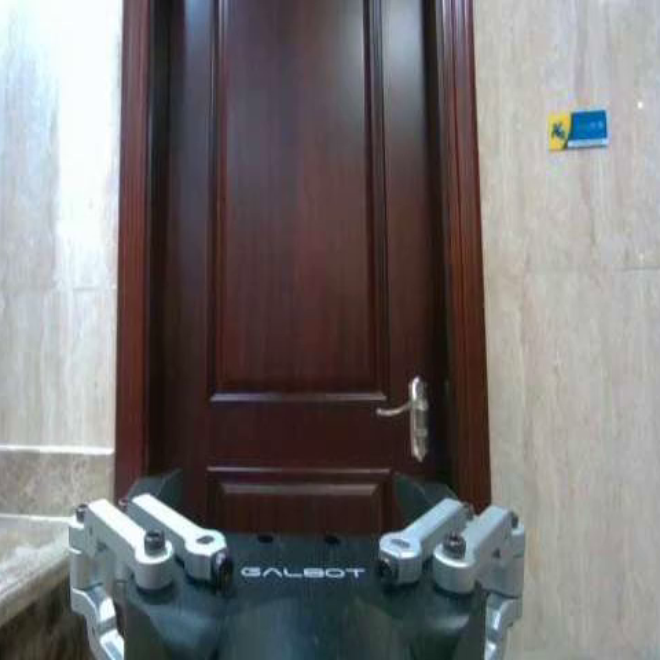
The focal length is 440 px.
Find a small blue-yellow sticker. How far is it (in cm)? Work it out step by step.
Position in the image: (569, 129)
Endpoints: (547, 133), (606, 127)
Size in pixels = sqrt((606 - 547)^2 + (133 - 127)^2) = 59 px
Actual size: about 12.4 cm
Depth = focal length * actual size / size in pixels = 440 * 12.4 / 59 = 92.5 cm
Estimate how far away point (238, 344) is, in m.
1.117
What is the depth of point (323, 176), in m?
1.130
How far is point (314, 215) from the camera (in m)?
1.125
